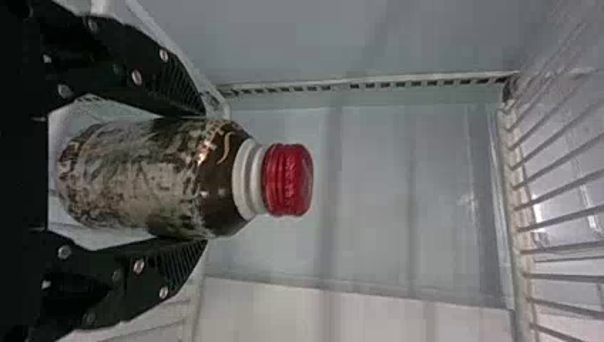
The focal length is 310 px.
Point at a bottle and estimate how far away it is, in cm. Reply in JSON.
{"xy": [177, 177], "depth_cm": 14.1}
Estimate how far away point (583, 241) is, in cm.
17.2
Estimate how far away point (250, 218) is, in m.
0.160
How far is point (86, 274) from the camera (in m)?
0.099
